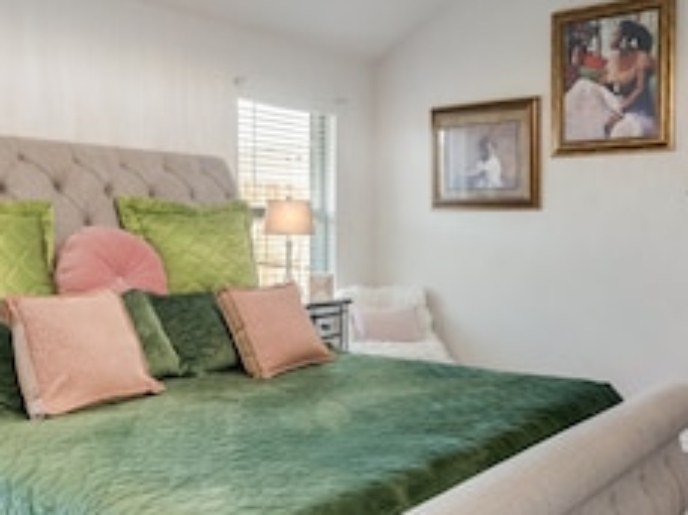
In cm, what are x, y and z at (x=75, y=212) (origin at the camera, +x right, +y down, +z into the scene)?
(-110, -19, 327)

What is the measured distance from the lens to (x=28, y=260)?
9.36ft

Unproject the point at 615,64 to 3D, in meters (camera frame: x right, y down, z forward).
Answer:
(1.46, -1.05, 4.16)

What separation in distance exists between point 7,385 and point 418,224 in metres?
3.18

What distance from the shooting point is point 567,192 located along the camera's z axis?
14.4 ft

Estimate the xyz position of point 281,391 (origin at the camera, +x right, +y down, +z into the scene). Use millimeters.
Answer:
(-202, 437, 2629)

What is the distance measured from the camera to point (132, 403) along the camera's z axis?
7.93 feet

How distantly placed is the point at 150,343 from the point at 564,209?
2.58 meters

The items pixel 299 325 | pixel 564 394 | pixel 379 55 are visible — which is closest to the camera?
pixel 564 394

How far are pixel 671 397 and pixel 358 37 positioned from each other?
3.17 m

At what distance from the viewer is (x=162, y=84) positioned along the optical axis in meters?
3.96

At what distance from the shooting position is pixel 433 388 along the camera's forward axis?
2.62 m

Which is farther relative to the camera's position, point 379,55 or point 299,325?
point 379,55

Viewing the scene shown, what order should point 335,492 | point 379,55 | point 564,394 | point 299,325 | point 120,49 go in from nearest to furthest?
point 335,492
point 564,394
point 299,325
point 120,49
point 379,55

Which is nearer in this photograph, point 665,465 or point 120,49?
point 665,465

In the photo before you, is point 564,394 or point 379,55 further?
point 379,55

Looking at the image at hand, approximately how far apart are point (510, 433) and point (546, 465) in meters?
0.36

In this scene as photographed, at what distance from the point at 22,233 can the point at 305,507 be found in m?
1.82

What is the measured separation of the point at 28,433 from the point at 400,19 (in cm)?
359

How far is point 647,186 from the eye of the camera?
13.5 ft

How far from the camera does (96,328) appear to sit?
8.21 ft

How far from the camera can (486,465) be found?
6.52ft

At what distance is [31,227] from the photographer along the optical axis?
2934 millimetres
